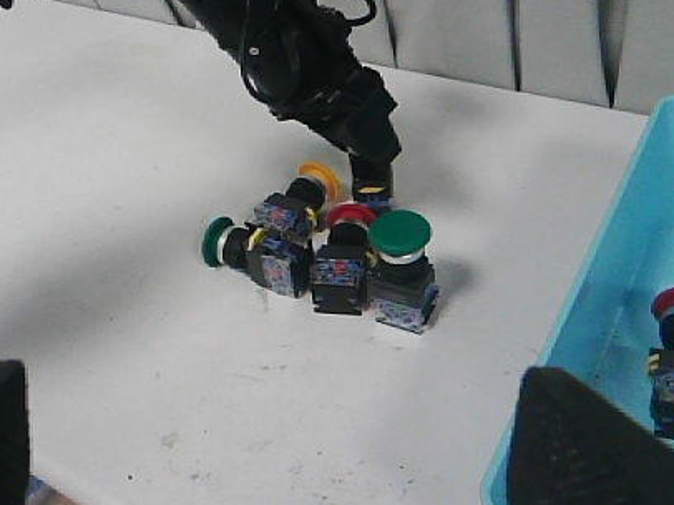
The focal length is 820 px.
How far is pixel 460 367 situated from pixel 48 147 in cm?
45.0

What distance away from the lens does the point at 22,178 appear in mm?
716

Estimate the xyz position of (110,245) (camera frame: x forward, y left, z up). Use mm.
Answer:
(636, 179, 6)

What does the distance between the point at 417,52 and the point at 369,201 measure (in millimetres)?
223

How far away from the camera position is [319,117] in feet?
1.718

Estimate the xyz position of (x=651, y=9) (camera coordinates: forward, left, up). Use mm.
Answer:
(600, -222, 173)

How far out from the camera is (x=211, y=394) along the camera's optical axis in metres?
0.518

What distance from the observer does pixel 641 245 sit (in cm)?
53.4

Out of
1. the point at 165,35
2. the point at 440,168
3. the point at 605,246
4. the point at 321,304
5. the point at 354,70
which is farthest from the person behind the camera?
the point at 165,35

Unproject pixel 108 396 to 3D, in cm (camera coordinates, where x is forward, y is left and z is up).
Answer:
(52.5, 14.8, -9.3)

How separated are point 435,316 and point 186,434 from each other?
17.7cm

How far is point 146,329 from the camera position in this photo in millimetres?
564

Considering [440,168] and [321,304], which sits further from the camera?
[440,168]

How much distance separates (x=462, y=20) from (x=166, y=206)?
292mm

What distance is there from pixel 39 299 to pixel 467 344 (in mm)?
314

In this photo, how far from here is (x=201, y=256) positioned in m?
0.614

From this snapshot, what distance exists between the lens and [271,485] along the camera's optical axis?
46.7 centimetres

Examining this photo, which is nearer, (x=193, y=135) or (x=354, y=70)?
(x=354, y=70)

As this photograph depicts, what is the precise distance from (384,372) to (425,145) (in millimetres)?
236

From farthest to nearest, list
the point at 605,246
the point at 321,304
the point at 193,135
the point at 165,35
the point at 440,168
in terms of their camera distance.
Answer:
the point at 165,35, the point at 193,135, the point at 440,168, the point at 321,304, the point at 605,246

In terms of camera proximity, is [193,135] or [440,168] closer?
[440,168]

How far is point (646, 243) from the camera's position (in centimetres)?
55.1

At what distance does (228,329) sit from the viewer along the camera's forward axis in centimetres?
55.6
